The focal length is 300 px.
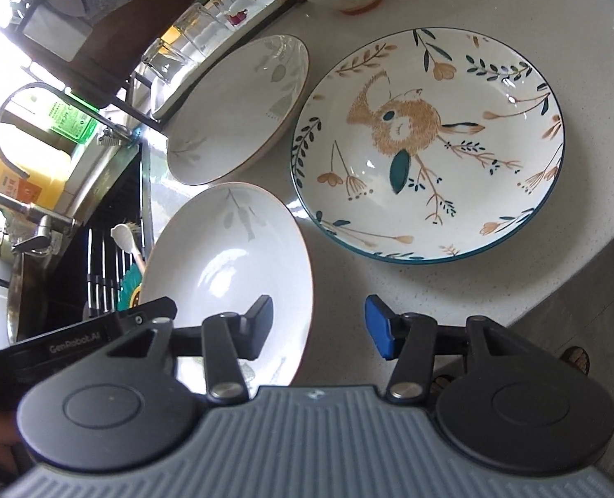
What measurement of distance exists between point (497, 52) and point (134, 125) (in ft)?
1.89

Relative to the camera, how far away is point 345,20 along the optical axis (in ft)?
0.88

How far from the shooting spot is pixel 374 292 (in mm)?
184

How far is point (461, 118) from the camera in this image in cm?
17.1

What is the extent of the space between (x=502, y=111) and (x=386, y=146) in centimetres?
8.7

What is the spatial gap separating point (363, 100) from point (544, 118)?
0.14m

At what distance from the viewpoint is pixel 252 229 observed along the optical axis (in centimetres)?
23.2

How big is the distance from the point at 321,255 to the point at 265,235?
0.148 feet

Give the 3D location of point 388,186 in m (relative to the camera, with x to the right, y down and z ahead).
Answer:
(0.052, -0.040, 0.188)

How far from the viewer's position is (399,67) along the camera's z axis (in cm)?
20.1

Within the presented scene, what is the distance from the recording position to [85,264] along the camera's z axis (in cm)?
47.3

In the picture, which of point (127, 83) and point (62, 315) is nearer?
point (127, 83)

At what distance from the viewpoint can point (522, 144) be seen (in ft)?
0.47

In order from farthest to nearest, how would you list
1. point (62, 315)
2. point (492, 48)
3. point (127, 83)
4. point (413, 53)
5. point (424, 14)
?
point (62, 315)
point (127, 83)
point (424, 14)
point (413, 53)
point (492, 48)

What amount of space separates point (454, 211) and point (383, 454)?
6.04 inches

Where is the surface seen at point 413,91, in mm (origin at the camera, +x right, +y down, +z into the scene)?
(79, -116, 194)

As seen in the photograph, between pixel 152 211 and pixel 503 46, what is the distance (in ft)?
1.30

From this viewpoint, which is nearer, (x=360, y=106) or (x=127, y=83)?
(x=360, y=106)

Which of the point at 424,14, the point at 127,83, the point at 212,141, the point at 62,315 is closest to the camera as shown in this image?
the point at 424,14

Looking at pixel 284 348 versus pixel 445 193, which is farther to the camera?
pixel 284 348

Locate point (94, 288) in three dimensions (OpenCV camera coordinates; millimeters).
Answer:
(-390, 79, 458)

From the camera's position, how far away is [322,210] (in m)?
0.19

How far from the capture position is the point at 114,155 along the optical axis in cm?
50.0
